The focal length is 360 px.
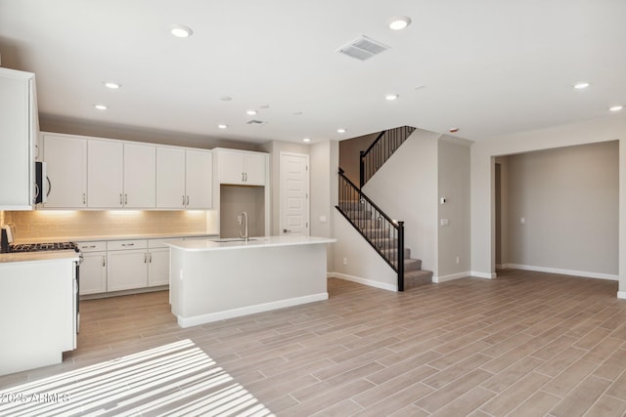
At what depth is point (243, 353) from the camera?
3.60 m

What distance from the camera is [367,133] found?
6832 millimetres

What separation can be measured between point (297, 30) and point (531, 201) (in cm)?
772

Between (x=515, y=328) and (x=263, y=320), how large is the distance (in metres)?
3.13

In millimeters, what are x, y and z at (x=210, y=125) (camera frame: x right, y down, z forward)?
(-1769, -1439, 6180)

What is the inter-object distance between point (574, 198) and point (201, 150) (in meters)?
7.90

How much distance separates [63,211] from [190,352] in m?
4.02

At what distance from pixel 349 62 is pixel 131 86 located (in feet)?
8.51

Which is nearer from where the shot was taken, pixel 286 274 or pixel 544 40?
pixel 544 40

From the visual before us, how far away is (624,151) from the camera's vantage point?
18.6 feet

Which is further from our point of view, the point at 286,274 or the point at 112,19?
the point at 286,274

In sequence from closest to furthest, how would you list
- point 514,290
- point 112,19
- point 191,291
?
point 112,19 < point 191,291 < point 514,290

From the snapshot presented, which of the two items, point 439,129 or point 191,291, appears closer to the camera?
point 191,291

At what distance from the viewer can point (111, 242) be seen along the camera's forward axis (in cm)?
590

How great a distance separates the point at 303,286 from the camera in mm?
5504

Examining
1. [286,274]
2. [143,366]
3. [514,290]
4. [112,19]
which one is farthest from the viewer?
[514,290]

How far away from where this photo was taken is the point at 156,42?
122 inches

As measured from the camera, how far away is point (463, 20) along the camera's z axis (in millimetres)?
2740

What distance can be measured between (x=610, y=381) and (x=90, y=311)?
6.13 meters

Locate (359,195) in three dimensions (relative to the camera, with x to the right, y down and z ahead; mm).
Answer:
(1065, -292, 8188)

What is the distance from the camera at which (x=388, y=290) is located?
6418 mm

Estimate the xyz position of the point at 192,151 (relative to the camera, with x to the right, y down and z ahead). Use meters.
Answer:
(-2.30, -1.08, 6.80)

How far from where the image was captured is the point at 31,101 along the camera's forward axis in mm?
3168
